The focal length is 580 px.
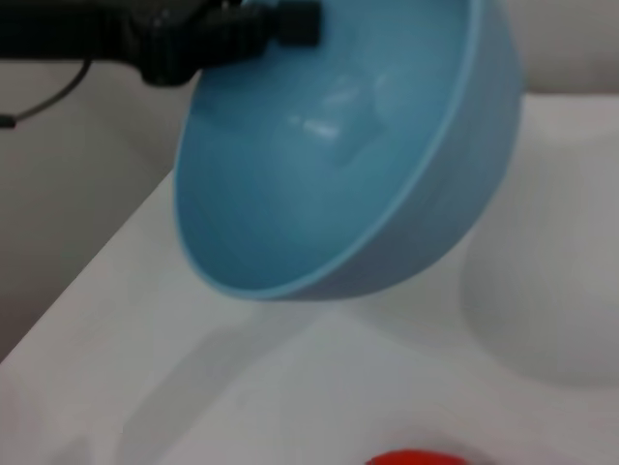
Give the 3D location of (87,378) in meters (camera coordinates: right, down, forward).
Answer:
(-0.212, 0.134, 0.549)

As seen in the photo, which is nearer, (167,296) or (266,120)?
(266,120)

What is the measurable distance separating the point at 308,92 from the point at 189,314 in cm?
25.6

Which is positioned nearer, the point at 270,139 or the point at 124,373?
the point at 270,139

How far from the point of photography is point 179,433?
0.437m

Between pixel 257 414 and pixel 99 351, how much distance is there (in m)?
0.232

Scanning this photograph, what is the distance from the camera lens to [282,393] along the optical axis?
40.3 cm

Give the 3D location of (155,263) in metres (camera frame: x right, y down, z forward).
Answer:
(-0.165, 0.030, 0.603)

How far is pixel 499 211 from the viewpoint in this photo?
39.6cm

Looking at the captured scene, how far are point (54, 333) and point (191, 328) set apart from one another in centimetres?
22.1

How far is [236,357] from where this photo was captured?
0.451 m

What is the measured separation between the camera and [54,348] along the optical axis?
24.32 inches

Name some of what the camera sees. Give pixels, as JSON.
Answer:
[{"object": "bowl", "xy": [338, 165]}, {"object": "orange", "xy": [417, 457]}]

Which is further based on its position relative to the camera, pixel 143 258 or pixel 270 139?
pixel 143 258

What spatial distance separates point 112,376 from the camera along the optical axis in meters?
0.529

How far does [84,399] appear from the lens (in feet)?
1.746

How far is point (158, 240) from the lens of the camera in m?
0.628

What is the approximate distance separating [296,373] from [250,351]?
0.054m
